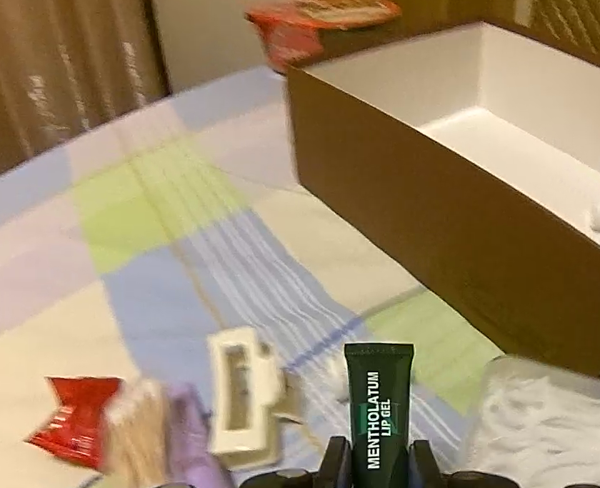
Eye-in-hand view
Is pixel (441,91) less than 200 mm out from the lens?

No

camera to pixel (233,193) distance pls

486 mm

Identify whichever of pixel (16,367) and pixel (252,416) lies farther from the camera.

Pixel (16,367)

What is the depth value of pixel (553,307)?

259 mm

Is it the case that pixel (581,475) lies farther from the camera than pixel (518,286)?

No

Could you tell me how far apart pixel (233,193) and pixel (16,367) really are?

243 mm

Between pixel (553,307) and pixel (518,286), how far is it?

26 mm

